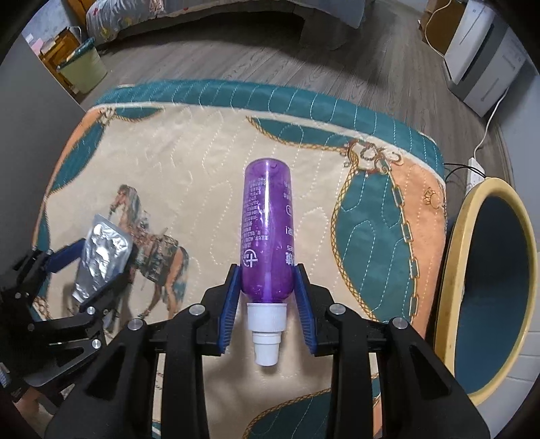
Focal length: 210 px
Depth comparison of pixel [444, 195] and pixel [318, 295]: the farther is pixel [444, 195].
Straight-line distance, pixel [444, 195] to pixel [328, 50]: 729 mm.
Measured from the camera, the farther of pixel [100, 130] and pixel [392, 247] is pixel [100, 130].
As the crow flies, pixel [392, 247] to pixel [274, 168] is 101 mm.
